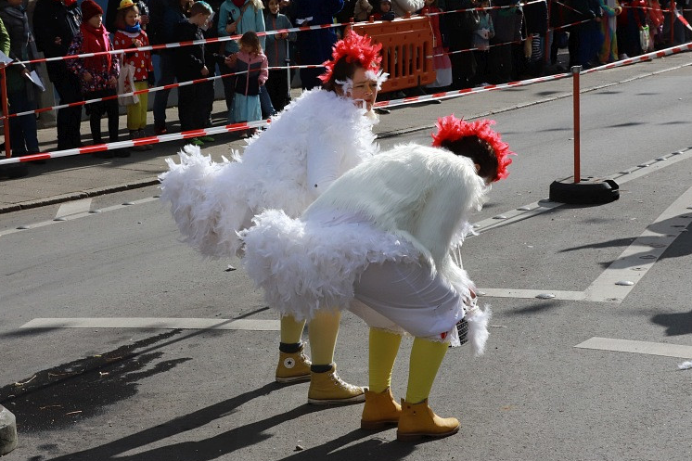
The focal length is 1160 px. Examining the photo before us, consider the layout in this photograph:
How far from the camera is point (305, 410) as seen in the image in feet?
18.7

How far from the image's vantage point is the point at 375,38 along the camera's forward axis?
16.3 metres

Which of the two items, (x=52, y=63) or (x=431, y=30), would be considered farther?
(x=431, y=30)

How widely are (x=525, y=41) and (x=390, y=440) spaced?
592 inches

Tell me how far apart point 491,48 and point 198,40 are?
241 inches

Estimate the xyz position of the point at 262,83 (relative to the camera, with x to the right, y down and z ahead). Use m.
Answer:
(-1.05, -1.87, 14.67)

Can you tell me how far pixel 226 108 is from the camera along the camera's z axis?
17.7 metres

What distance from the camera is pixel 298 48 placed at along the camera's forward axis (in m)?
16.2

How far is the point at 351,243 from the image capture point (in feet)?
15.9

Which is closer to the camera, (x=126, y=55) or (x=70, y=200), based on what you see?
(x=70, y=200)

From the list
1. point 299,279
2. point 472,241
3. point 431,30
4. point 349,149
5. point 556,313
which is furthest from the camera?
point 431,30

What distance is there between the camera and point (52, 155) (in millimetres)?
11228

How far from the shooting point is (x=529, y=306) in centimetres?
716

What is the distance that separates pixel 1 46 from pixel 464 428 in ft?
29.9

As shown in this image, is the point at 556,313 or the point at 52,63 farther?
the point at 52,63

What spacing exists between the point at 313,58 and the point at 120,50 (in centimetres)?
326

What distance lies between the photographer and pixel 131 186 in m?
11.8

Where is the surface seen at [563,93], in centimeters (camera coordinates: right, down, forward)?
(338, -213, 1816)

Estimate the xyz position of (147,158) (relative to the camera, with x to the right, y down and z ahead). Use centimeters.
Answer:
(-232, -84, 1345)

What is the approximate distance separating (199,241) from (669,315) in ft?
9.13

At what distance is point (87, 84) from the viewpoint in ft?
44.3

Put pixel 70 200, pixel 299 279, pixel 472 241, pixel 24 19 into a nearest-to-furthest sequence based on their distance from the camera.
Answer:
pixel 299 279 → pixel 472 241 → pixel 70 200 → pixel 24 19

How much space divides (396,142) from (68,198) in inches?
163
